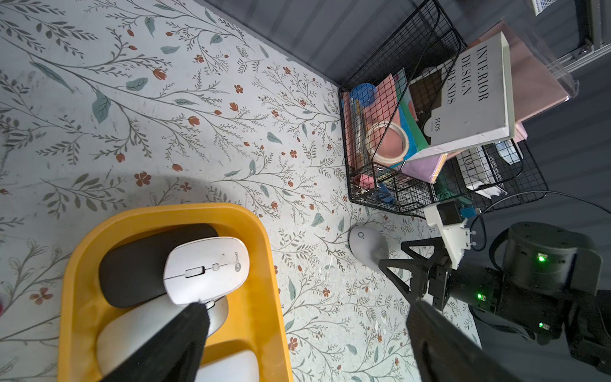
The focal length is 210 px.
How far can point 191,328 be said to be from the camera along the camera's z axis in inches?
3.28

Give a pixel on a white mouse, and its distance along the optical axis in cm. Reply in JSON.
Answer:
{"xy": [206, 269], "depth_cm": 21.1}

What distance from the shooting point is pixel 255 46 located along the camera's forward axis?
0.433 meters

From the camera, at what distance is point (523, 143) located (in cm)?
57.1

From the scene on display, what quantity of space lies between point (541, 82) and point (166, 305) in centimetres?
62.0

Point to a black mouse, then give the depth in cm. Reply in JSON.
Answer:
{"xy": [132, 264], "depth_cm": 20.8}

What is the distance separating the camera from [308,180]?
1.339 ft

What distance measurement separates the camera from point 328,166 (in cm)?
45.5

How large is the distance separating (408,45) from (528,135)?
1.566 feet

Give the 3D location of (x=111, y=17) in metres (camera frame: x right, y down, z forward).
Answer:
(-0.259, -0.218, 0.286)

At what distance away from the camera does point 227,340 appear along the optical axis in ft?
0.808

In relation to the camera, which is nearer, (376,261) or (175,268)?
(175,268)

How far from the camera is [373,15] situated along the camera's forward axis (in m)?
0.461

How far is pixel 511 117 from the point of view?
351 mm

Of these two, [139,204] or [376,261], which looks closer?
[139,204]

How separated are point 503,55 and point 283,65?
0.399m

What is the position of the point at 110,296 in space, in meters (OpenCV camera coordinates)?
(-0.180, 0.091, 0.198)

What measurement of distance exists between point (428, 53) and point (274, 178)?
46.2cm

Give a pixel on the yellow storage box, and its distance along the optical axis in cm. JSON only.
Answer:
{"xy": [264, 298], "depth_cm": 24.7}

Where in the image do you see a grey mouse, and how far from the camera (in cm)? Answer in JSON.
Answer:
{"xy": [367, 244], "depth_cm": 40.6}

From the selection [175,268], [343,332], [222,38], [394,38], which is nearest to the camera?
[175,268]
